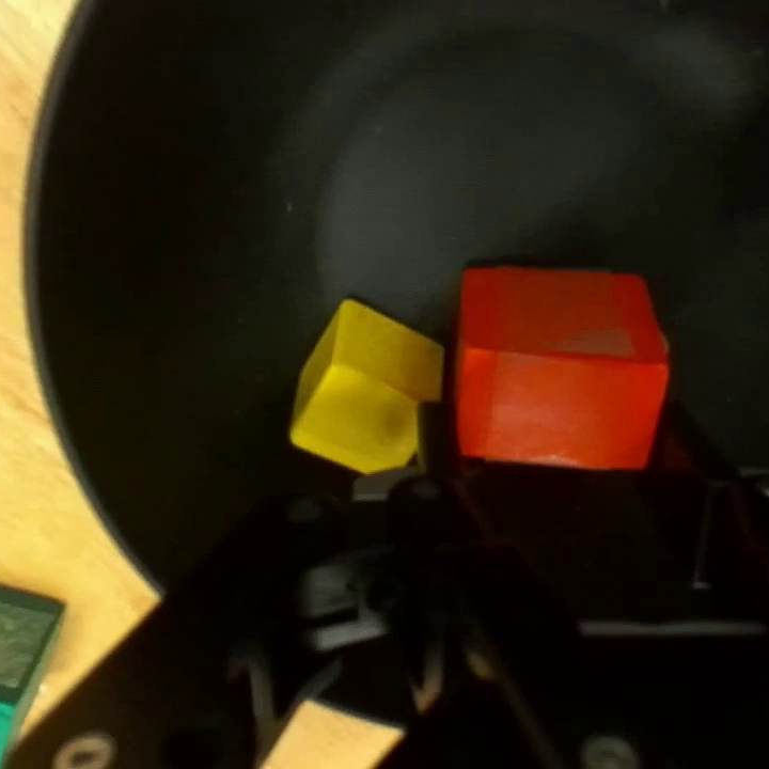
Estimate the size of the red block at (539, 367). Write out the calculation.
Physical size ~ 4.0 cm
Edge pixels: (458, 363), (668, 374)
Apparent size = sqrt((668 - 458)**2 + (374 - 363)**2) = 210 px
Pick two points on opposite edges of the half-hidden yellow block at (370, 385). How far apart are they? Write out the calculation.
Physical size ~ 3.5 cm
Edge pixels: (336, 462), (398, 323)
Apparent size = sqrt((398 - 336)**2 + (462 - 323)**2) = 152 px
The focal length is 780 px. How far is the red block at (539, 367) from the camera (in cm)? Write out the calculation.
Depth = focal length * physical size / apparent size = 780 * 4.0 / 210 = 14.9 cm
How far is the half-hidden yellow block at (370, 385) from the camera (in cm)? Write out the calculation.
Depth = focal length * physical size / apparent size = 780 * 3.5 / 152 = 18.0 cm
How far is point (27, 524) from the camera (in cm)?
20.0
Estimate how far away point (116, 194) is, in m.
0.12
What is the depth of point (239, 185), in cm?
15.5
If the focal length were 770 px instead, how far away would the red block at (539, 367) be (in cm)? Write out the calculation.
Depth = focal length * physical size / apparent size = 770 * 4.0 / 210 = 14.7 cm
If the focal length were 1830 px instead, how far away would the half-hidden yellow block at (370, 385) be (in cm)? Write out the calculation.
Depth = focal length * physical size / apparent size = 1830 * 3.5 / 152 = 42.1 cm
